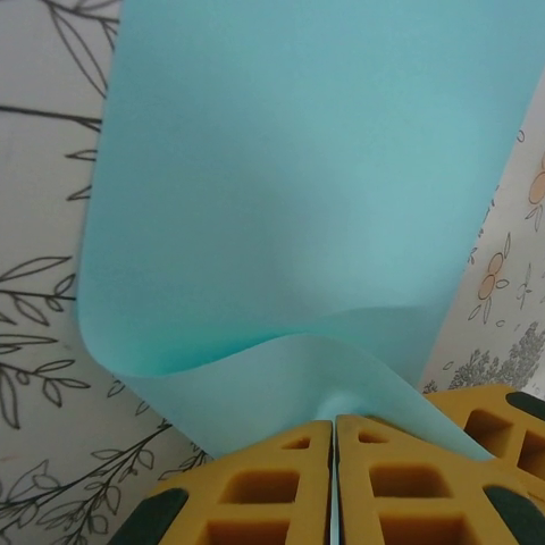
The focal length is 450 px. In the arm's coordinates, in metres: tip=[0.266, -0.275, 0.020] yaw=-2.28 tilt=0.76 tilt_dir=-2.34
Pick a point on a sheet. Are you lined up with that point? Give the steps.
Sheet: at (308, 193)
Spot straight below the gripper: (301, 412)
Error right in the picture ≈ 0.003 m
Error up in the picture ≈ 0.050 m
Picture right, in the arm's axes = (cos(yaw), sin(yaw)) = (cos(-2.28), sin(-2.28)) = (-0.651, -0.759)
Picture up, in the arm's axes = (-sin(yaw), cos(yaw)) = (0.759, -0.651)
Move = error right × picture right + error up × picture up = 0.003 × (-0.651, -0.759) + 0.050 × (0.759, -0.651) = (0.036, -0.035) m
New position = tip + move = (0.266, -0.275) + (0.036, -0.035) = (0.302, -0.310) m
Distance to move = √(0.036² + (-0.035)²) = 0.050 m
Lined up (within 0.02 m)? 0.050 ≥ 0.02, so no
